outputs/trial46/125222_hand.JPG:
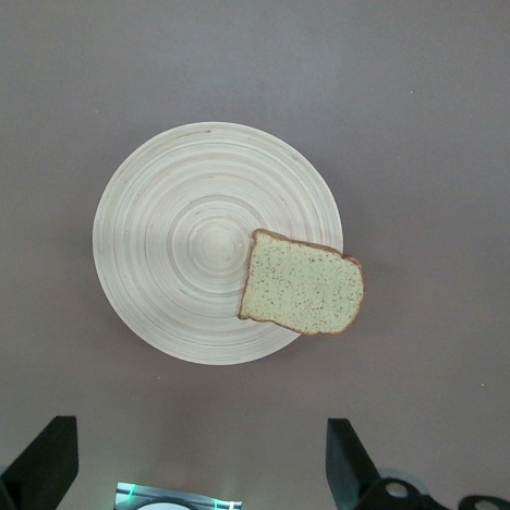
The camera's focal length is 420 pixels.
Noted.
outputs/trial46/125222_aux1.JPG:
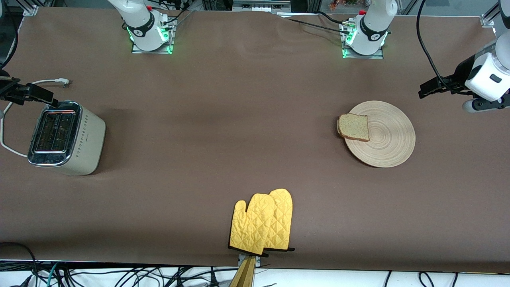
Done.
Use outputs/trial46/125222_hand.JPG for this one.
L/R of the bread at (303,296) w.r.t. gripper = Right
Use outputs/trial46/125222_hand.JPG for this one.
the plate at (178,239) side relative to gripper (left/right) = Left
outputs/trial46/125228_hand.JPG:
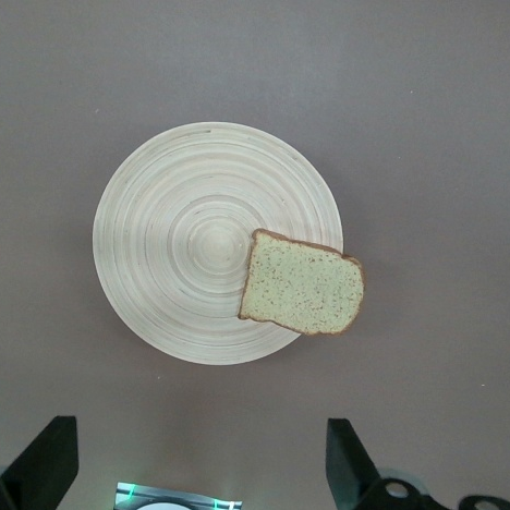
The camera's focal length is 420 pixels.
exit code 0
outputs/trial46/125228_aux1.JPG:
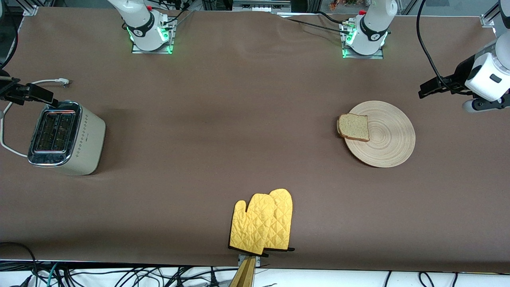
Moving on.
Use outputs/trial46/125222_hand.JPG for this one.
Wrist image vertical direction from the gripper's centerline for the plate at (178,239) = Up
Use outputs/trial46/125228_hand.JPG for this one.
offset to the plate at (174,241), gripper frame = Left 6.2 cm / up 6.1 cm / forward 37.9 cm
